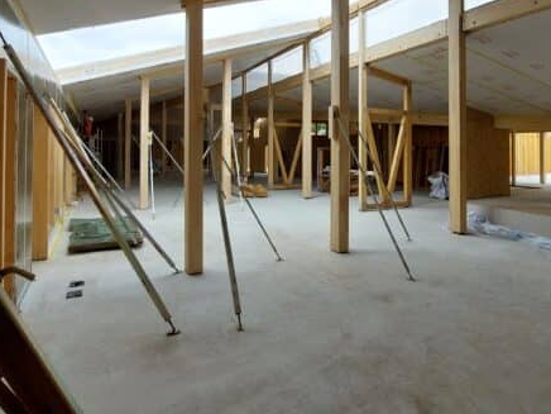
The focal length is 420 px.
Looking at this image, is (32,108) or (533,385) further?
(32,108)

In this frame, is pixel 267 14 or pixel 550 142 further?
pixel 550 142

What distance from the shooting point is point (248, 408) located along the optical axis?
1.89m

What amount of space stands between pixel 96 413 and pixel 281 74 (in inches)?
363

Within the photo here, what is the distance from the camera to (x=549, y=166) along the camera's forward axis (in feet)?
52.2

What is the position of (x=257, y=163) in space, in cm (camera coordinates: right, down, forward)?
(-63, -164, 1540)

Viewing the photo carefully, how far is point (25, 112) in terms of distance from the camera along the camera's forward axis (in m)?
3.32

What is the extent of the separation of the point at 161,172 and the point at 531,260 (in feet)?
41.2

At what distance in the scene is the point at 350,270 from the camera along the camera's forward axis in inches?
151

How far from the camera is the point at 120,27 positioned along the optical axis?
501 centimetres

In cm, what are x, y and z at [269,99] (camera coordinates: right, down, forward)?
(-12, -263, 1002)

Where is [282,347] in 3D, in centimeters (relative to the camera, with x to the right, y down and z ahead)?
(5, 74, 241)

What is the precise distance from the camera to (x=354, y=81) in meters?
8.88

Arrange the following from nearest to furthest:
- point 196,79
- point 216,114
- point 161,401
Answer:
point 161,401, point 196,79, point 216,114

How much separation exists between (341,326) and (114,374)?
49.6 inches

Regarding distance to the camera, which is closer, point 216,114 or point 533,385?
point 533,385

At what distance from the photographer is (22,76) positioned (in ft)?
6.83

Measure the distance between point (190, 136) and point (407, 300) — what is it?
7.00 ft

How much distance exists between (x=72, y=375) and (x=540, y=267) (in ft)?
12.3

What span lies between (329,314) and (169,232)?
330 cm

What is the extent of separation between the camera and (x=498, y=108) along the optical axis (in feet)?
26.8

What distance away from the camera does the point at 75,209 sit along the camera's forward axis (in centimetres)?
798

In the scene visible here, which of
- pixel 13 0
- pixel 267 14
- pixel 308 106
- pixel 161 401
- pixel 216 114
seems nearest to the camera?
pixel 161 401
